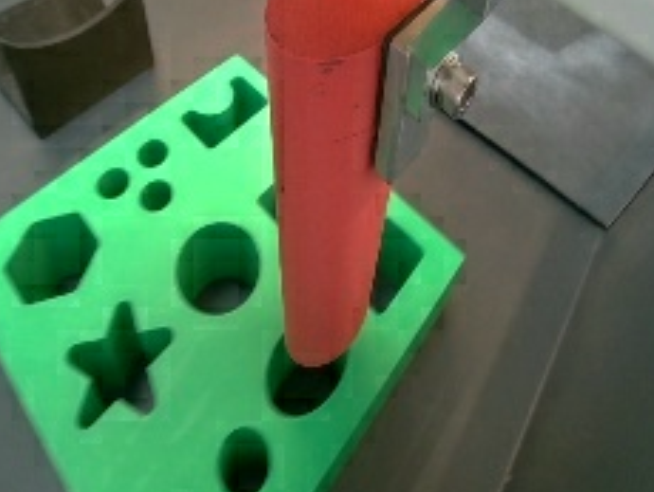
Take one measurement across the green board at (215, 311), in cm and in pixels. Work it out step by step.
Physical size ≈ 22.8 cm
Opposite edges: (100, 148), (331, 476)
Size in pixels = √((331 - 100)² + (476 - 148)²) = 401 px
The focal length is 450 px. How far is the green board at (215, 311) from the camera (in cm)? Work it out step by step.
Distance from the camera = focal length × physical size / size in pixels = 450 × 22.8 / 401 = 25.6 cm
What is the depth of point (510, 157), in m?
0.418
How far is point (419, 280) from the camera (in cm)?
28.4
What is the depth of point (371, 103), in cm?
12.7
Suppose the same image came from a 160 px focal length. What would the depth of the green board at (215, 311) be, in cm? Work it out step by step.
Distance from the camera = focal length × physical size / size in pixels = 160 × 22.8 / 401 = 9.1 cm
